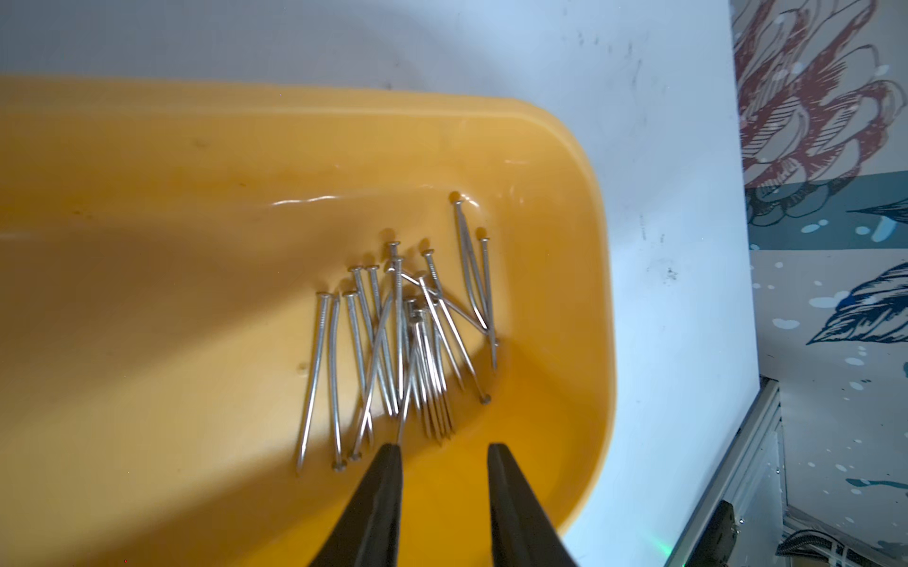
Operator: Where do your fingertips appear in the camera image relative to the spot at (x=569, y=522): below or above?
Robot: Above.
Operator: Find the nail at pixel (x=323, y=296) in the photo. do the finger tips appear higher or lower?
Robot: Lower.
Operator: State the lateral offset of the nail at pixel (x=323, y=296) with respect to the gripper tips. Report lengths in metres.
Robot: 0.054 m to the left.
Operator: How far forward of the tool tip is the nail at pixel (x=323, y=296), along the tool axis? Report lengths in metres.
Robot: Approximately 0.057 m.
